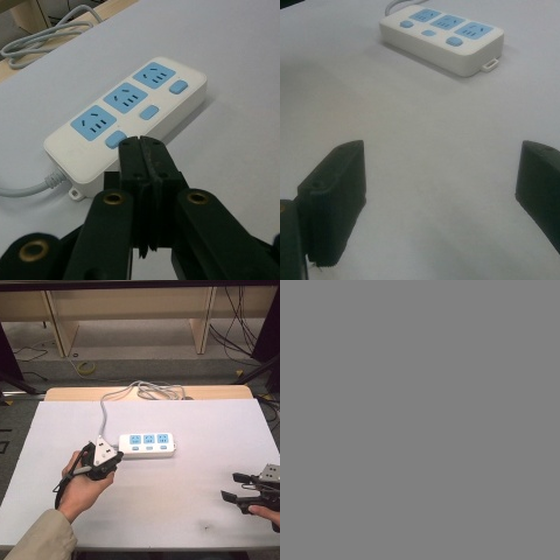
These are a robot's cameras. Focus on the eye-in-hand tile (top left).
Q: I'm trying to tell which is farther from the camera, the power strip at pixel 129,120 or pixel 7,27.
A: Pixel 7,27
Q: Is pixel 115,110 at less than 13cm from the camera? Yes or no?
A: No
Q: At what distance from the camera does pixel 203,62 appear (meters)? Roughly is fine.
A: 0.33m
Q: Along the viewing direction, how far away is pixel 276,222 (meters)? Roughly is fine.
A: 0.20m
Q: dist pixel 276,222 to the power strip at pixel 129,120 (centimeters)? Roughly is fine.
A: 14cm
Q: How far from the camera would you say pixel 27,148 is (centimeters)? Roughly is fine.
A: 27cm
